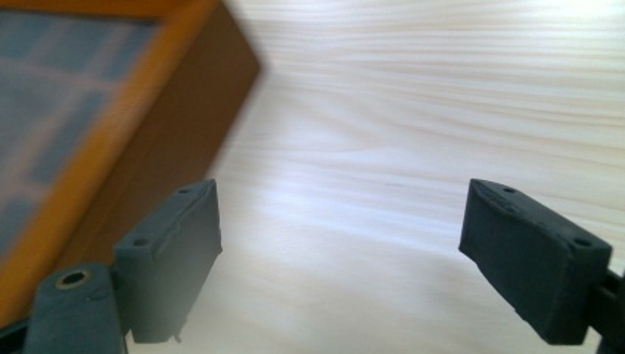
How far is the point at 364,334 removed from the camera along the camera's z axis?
0.135 metres

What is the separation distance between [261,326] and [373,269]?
0.192ft

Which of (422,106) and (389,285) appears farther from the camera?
(422,106)

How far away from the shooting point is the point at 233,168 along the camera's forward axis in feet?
0.622

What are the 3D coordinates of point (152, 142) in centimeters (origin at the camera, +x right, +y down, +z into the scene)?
(-7.5, -1.6, 15.1)

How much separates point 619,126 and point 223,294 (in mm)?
198

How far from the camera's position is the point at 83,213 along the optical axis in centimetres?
12.8

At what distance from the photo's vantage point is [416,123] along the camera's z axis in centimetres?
16.8

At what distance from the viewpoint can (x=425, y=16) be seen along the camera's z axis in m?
0.196

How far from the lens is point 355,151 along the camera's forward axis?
0.172 metres

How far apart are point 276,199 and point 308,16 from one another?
13.6cm

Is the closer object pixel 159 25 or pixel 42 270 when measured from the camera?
pixel 42 270

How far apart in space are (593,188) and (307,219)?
125 millimetres

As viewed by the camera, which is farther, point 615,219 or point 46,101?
point 46,101

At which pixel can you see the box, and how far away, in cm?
[111,133], 13.7 cm

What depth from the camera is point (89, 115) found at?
17.0cm

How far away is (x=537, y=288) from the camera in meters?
0.064

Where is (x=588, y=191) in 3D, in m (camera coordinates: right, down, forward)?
(0.116, 0.006, 0.134)
